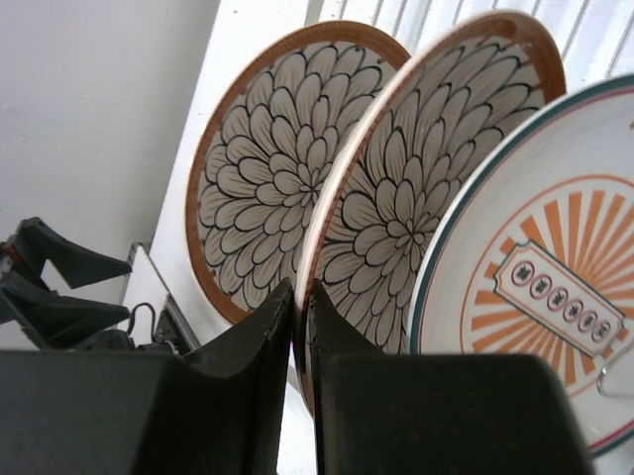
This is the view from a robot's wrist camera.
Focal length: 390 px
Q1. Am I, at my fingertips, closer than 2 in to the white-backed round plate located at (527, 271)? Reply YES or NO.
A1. NO

